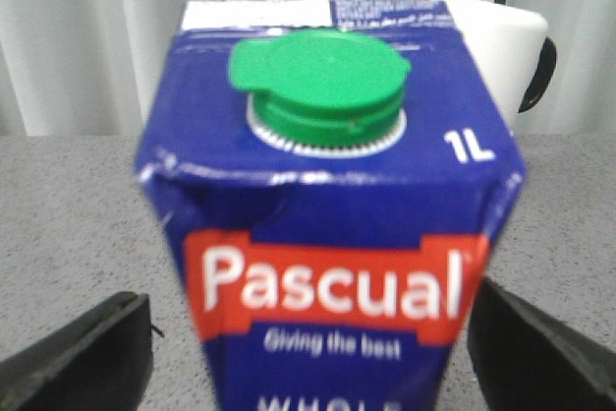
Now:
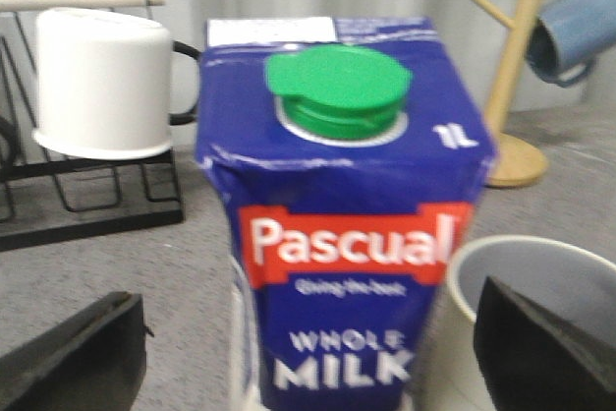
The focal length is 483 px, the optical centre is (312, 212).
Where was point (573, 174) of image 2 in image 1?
out of view
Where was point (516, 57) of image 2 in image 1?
out of view
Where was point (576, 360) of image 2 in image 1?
on the gripper
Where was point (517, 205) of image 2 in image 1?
out of view
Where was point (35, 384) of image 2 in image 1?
on the gripper
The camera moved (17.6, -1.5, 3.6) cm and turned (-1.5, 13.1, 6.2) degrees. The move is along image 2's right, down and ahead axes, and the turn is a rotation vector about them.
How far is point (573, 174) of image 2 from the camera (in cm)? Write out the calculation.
Match in image 1: out of view, so can't triangulate
Depth ≈ 52.8 cm
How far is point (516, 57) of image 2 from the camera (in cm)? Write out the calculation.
Match in image 1: out of view, so can't triangulate
Depth ≈ 43.8 cm
